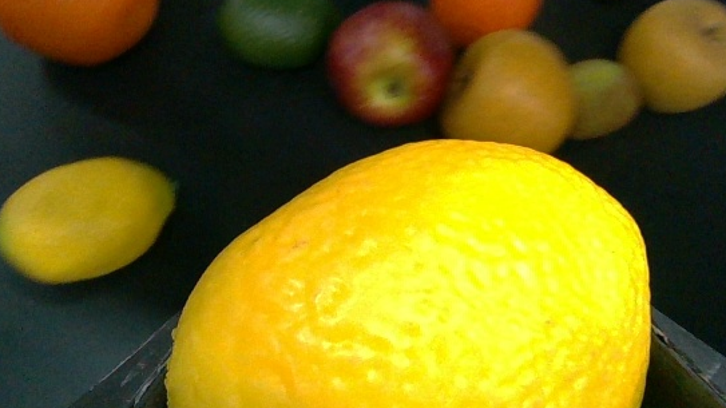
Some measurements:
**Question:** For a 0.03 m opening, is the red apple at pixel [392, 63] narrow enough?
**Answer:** No

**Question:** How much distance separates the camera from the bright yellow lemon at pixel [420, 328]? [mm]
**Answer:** 62 mm

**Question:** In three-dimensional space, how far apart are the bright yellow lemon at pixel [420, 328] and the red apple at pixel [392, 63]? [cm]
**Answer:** 27.5 cm

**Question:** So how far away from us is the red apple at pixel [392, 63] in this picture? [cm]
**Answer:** 31.9 cm

